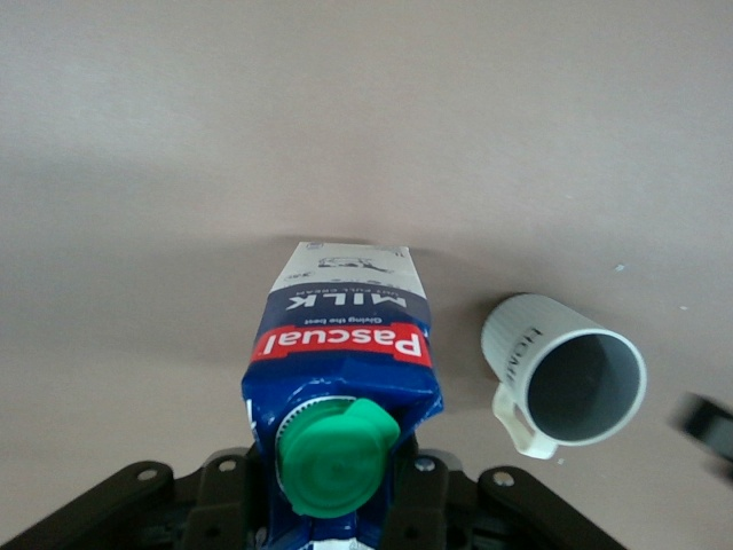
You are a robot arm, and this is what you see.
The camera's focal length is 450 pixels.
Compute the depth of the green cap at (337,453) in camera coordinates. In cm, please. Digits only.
12
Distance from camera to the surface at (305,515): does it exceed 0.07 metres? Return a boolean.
true
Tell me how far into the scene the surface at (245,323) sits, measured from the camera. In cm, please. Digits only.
36
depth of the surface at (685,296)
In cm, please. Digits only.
37
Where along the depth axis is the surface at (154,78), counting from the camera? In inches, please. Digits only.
12
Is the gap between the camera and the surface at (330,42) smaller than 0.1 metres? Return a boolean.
false
